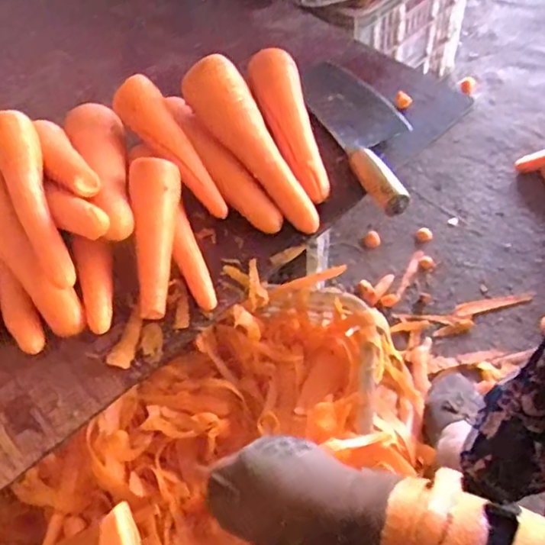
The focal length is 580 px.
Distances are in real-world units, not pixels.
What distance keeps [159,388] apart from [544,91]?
1000mm

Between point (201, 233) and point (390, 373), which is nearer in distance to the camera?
point (201, 233)

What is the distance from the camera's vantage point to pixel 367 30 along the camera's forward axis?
0.966 m

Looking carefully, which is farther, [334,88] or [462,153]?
[462,153]

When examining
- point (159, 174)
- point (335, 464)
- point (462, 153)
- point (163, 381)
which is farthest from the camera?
point (462, 153)

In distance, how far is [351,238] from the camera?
1.011m

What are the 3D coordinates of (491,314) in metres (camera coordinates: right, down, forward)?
(0.346, 0.066, 0.916)

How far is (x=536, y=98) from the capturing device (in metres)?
1.151

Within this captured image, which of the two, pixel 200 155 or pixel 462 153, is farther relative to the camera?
pixel 462 153

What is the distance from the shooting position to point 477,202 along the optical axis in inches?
41.17

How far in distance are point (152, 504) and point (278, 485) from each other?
0.211m

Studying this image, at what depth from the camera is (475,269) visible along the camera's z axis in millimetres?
974

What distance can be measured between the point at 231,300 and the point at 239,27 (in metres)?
0.440

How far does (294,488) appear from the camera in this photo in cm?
38.4

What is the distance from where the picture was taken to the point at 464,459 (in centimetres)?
67.1

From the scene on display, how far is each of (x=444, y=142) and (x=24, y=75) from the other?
0.747m

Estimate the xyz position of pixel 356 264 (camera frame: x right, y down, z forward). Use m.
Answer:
(0.144, -0.014, 1.000)

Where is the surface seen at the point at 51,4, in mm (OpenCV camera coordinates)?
(-328, -397, 859)

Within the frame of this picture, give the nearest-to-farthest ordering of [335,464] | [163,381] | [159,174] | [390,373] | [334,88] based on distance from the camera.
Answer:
1. [335,464]
2. [159,174]
3. [163,381]
4. [334,88]
5. [390,373]

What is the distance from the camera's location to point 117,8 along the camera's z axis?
2.814 feet

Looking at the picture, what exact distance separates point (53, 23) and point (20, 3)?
87mm

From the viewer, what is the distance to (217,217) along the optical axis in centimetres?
59.4

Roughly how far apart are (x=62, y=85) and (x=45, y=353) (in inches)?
15.24
